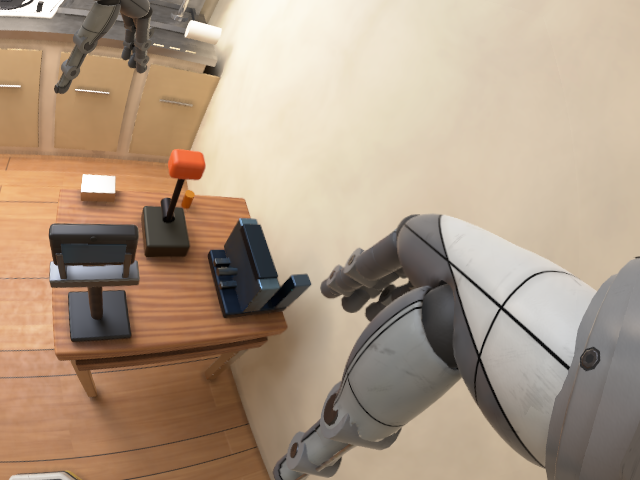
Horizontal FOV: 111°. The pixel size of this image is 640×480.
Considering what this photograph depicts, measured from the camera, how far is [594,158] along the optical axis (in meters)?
0.445

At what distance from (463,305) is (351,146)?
92.2 centimetres

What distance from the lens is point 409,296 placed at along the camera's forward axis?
89 mm

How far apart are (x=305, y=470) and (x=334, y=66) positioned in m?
1.118

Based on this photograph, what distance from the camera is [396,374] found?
0.082 meters

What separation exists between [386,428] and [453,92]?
77.1 cm

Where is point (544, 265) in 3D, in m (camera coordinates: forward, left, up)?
(0.066, -0.054, -0.006)

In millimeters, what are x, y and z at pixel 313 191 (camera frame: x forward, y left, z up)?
(1084, 22, 161)

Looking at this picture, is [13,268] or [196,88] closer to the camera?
[13,268]

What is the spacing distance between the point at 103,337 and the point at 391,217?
806mm

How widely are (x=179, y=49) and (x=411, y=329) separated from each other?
6.595ft

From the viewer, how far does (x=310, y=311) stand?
3.593 ft

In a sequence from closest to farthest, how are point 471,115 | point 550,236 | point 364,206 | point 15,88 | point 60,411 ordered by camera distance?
1. point 550,236
2. point 471,115
3. point 364,206
4. point 60,411
5. point 15,88

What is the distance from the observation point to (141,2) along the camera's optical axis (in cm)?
25.4

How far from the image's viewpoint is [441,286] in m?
0.088

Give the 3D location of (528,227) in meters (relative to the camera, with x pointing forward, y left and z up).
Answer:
(0.559, -0.409, 0.025)

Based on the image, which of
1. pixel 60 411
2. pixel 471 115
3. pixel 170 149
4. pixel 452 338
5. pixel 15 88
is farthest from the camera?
pixel 170 149

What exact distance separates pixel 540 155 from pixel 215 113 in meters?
1.788

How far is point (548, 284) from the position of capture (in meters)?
0.058

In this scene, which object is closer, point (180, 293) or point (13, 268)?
point (180, 293)

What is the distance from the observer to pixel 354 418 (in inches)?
3.68

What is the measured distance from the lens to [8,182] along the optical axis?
54.22 inches

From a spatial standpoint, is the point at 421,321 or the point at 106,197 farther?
the point at 106,197
